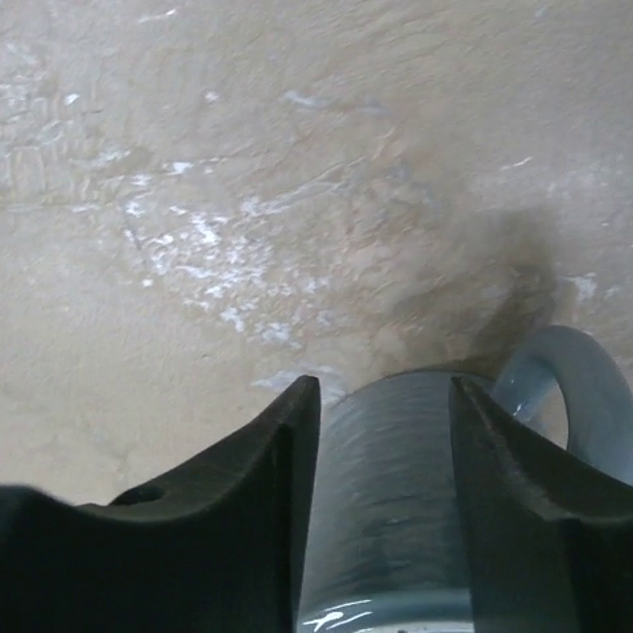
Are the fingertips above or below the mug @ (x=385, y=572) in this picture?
Above.
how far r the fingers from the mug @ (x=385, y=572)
4.5 centimetres.
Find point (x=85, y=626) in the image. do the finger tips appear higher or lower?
Higher.
